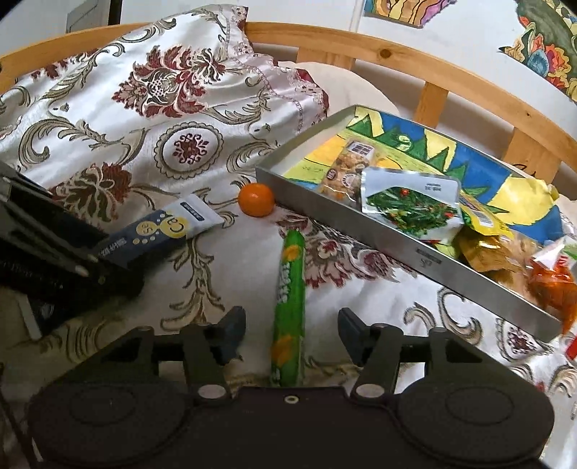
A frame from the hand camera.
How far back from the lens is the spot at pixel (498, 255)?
182 mm.

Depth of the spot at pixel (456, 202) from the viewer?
217 mm.

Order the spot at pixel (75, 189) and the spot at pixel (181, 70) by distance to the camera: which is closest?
The spot at pixel (75, 189).

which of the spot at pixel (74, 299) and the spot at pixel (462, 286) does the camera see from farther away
The spot at pixel (462, 286).

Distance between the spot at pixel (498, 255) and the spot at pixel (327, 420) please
220 mm.

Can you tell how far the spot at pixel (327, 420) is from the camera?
48 mm.

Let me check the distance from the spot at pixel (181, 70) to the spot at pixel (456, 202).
419 mm.

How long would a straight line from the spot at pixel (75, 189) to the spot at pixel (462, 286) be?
341 mm.

